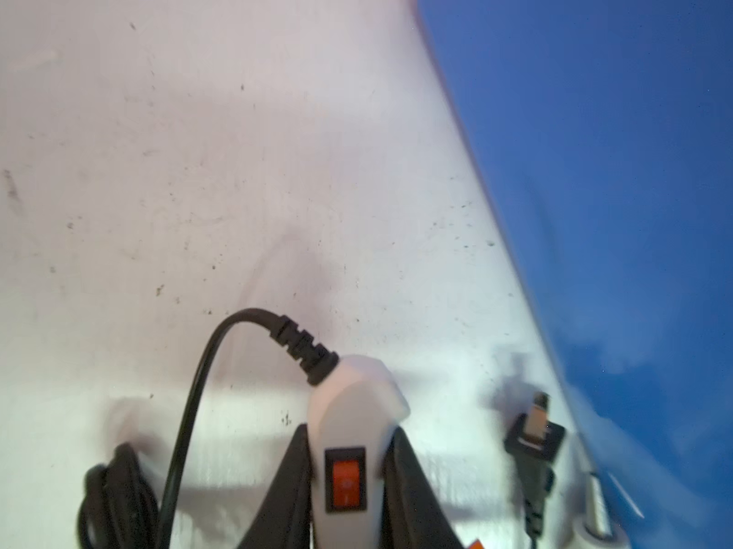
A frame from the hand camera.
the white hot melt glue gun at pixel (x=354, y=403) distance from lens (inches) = 3.1
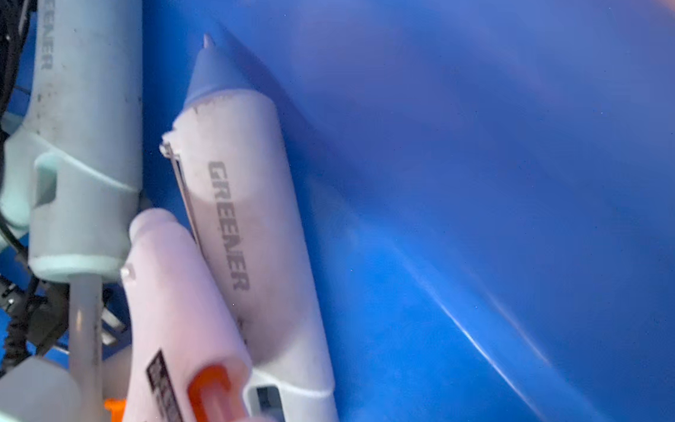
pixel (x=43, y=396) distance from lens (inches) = 4.3
